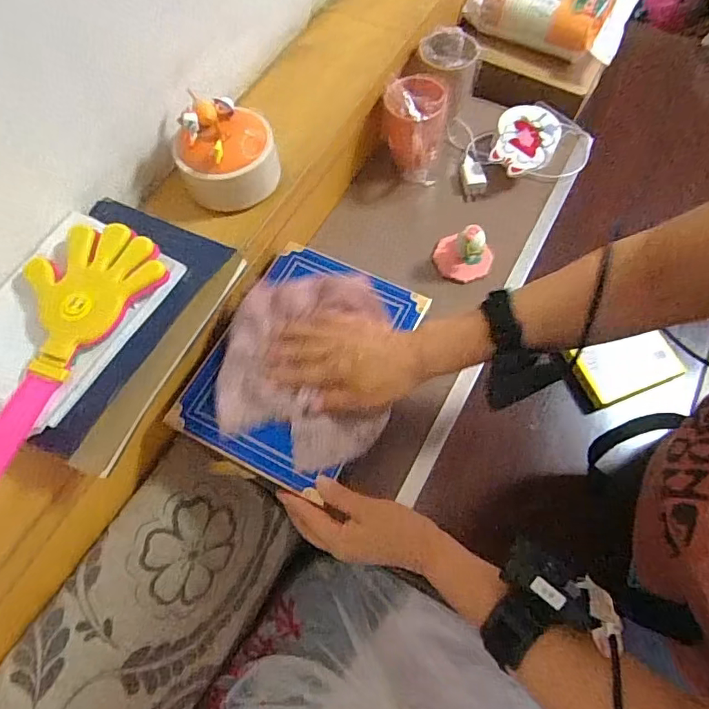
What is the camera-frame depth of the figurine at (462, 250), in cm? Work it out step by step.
Opposite edges: (432, 263), (486, 236)
Real size across the view ≈ 8.1 cm
Apparent size = √((486 − 432)² + (263 − 236)²) = 60 px
Focal length ≈ 500 px
Depth = focal length × real size ÷ apparent size = 500 × 8.1 ÷ 60 = 67.5 cm
